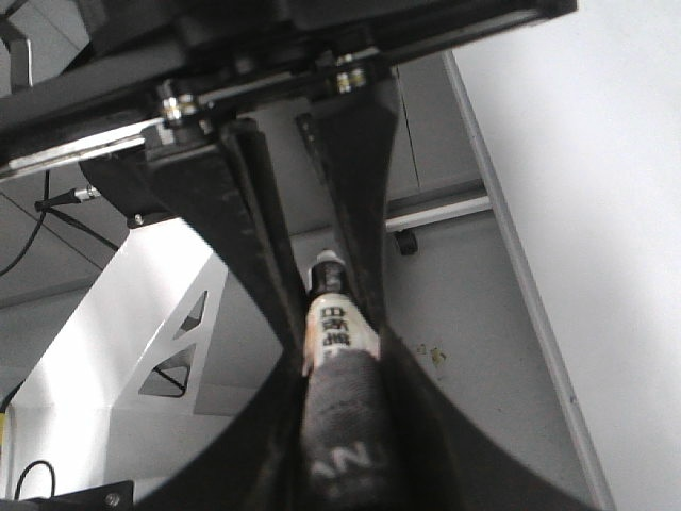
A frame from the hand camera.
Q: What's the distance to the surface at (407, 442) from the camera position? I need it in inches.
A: 3.0in
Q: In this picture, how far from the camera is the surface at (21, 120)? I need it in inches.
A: 5.0in
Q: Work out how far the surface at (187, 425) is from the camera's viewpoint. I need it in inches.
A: 23.4in
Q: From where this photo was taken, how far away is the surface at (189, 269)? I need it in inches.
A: 19.0in
